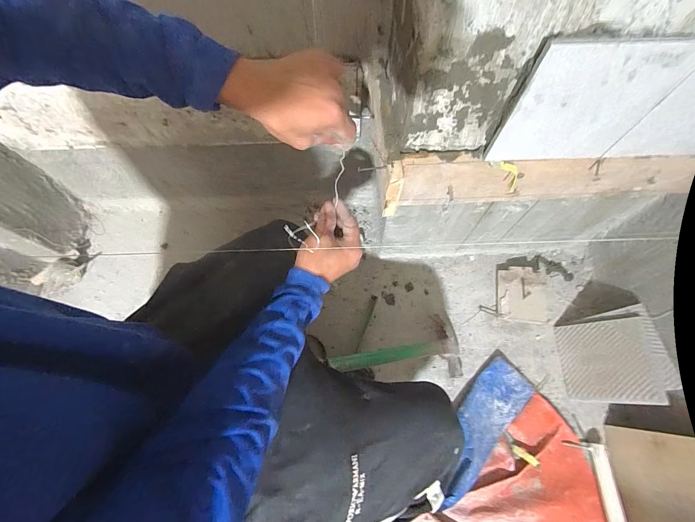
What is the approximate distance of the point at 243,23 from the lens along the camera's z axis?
42.9cm

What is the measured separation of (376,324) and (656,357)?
1.632ft

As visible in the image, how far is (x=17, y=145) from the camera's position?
603mm

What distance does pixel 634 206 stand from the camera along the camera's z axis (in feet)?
1.873

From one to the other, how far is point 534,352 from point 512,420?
15.0 centimetres

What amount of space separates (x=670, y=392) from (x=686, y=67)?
0.510m

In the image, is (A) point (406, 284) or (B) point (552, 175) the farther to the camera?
(A) point (406, 284)

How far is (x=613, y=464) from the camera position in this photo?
1.879 ft

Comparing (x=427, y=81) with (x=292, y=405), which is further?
(x=292, y=405)

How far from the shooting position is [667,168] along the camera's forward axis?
1.403 ft

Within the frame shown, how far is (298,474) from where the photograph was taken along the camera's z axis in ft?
1.145

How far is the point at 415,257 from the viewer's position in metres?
0.751

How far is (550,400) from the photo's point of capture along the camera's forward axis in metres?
0.636

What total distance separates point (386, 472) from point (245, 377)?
0.208m

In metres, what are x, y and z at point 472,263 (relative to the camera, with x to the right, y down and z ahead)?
(0.296, 0.006, 0.748)

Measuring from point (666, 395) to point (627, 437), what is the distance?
10.4cm

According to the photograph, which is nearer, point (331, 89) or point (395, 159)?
point (331, 89)

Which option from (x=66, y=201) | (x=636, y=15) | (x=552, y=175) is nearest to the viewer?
(x=636, y=15)

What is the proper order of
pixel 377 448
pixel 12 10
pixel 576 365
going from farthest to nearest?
pixel 576 365, pixel 377 448, pixel 12 10

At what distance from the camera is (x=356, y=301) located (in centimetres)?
72.7

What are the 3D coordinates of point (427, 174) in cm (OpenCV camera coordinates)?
(10.7, -11.6, 42.3)

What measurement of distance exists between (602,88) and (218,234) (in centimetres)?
78.7

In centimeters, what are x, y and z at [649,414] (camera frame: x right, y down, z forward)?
(52.6, 26.7, 55.2)
